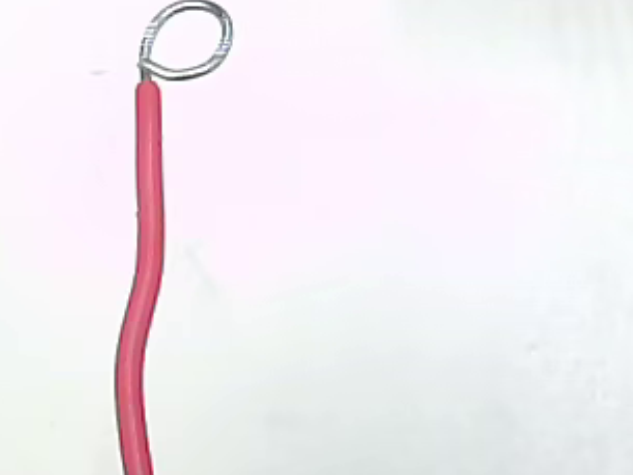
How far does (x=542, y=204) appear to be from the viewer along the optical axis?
0.870 feet

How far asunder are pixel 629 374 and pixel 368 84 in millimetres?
77

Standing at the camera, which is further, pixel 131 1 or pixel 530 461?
pixel 131 1

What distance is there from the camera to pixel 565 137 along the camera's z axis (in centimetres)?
27.1

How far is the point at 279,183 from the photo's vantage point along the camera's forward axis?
27.0 cm

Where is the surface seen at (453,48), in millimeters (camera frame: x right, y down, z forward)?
(27, -37, 281)

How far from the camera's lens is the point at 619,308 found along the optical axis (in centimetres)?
25.5

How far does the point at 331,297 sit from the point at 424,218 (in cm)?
2.3

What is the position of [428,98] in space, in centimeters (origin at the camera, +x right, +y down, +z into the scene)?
(2.2, -2.7, 27.6)

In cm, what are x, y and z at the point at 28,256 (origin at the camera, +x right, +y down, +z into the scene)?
(-5.4, 0.3, 26.5)

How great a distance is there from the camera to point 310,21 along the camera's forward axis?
0.938 feet

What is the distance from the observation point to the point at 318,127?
275 mm

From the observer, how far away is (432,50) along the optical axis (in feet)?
0.923

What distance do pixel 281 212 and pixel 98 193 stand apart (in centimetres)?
3.5

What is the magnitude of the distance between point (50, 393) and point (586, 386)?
3.75 inches

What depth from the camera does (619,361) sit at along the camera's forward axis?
0.251 m

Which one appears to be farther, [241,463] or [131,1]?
[131,1]

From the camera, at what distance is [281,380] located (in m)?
0.252

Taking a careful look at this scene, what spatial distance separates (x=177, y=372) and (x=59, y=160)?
1.99 inches

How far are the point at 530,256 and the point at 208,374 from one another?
62 mm
